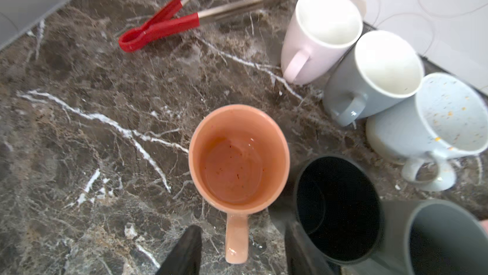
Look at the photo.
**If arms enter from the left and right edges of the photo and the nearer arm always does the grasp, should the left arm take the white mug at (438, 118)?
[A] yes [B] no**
B

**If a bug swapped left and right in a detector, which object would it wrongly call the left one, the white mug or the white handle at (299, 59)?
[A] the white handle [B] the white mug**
B

